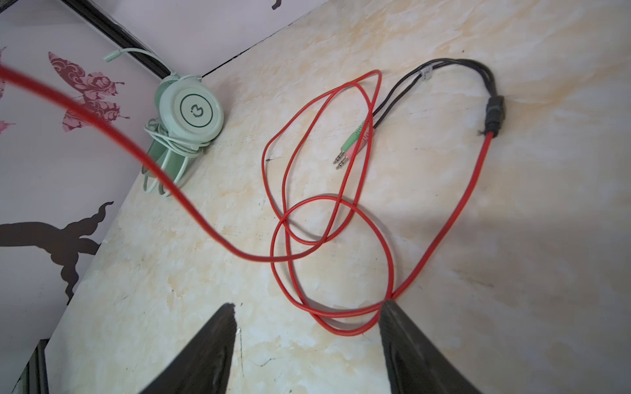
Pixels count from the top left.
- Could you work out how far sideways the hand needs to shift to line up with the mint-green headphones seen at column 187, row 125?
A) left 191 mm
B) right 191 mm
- A)
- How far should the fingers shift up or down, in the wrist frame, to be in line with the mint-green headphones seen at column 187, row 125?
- up 8 mm
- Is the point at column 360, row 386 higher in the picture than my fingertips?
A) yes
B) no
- B)
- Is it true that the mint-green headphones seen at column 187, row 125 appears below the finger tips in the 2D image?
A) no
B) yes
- A)
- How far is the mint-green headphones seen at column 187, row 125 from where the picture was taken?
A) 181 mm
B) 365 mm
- B)
